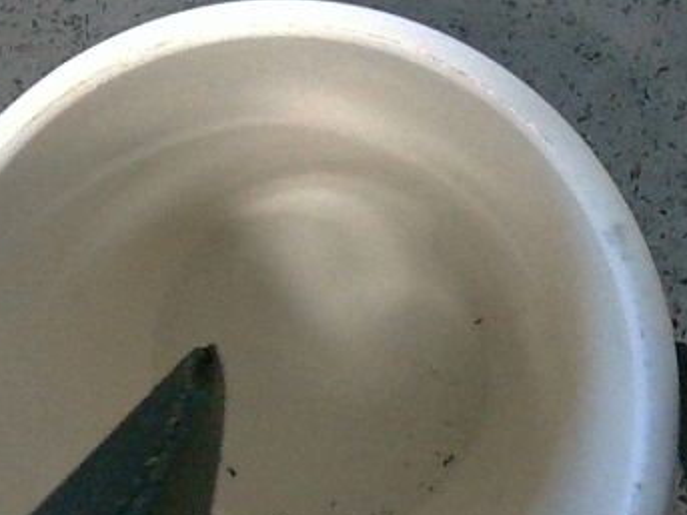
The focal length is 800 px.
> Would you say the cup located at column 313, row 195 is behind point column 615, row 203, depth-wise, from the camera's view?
Yes
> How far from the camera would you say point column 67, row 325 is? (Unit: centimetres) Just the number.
12.8
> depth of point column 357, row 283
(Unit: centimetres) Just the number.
17.4
